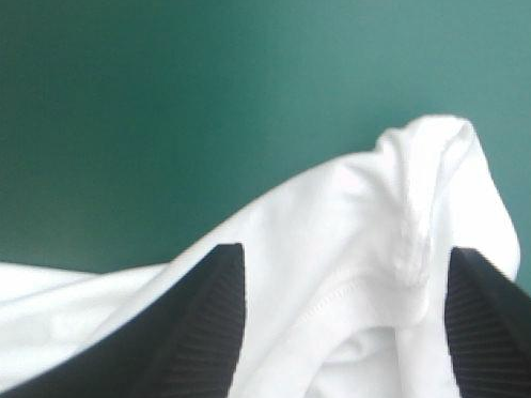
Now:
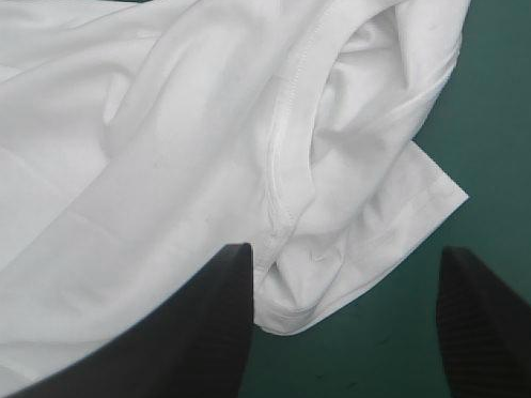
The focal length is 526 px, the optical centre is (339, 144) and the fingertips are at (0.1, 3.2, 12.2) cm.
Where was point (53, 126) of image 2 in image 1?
out of view
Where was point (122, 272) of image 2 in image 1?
out of view
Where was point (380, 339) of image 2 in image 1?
out of view
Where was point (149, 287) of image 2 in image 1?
out of view
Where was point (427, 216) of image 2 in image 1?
out of view
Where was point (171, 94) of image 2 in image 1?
out of view
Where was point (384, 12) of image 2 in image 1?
[379, 327]
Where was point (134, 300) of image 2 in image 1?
out of view
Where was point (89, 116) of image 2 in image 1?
out of view
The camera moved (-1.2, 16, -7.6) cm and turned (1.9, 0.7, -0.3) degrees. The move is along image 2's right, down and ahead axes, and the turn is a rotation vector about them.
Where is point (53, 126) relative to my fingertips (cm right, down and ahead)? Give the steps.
Match in image 1: out of view, so can't triangulate
Estimated depth ≈ 31.7 cm
Right of the camera ≈ -17.0 cm
Down from the camera ≈ -1.0 cm
Offset = (right, down, depth) − fingertips = (-17.0, -1.0, 31.7) − (0.1, 3.2, 12.2) = (-17.1, -4.2, 19.5) cm
Would the fingertips close on that exact spot? no
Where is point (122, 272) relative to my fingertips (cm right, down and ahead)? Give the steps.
Match in image 1: out of view, so can't triangulate
Estimated depth ≈ 29.6 cm
Right of the camera ≈ -12.1 cm
Down from the camera ≈ 7.1 cm
Offset = (right, down, depth) − fingertips = (-12.1, 7.1, 29.6) − (0.1, 3.2, 12.2) = (-12.2, 3.9, 17.4) cm
Would the fingertips close on that exact spot? no
